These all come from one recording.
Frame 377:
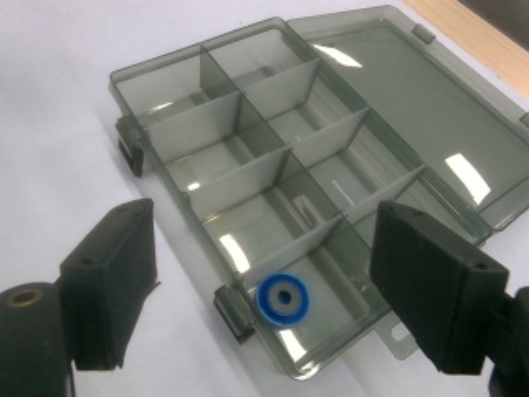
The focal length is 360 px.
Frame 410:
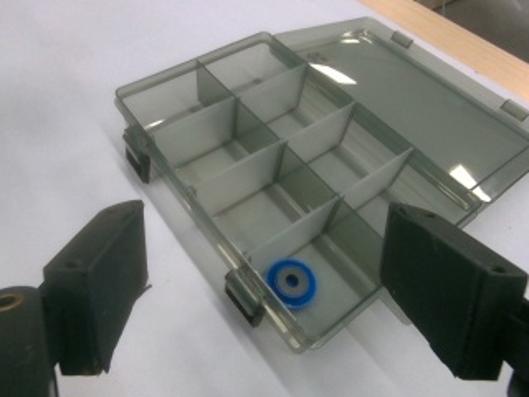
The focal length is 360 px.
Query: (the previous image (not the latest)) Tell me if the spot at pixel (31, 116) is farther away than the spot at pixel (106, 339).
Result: yes
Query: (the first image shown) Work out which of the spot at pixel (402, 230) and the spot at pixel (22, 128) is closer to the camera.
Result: the spot at pixel (402, 230)
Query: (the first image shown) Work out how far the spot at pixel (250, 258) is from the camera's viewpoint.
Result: 21 centimetres
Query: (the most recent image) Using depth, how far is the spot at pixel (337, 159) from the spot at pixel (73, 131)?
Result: 20 centimetres
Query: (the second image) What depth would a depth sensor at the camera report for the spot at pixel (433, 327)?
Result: 8 centimetres
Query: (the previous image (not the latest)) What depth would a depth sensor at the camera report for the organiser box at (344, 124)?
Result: 23 centimetres
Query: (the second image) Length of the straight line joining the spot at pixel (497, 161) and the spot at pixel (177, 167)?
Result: 24 centimetres
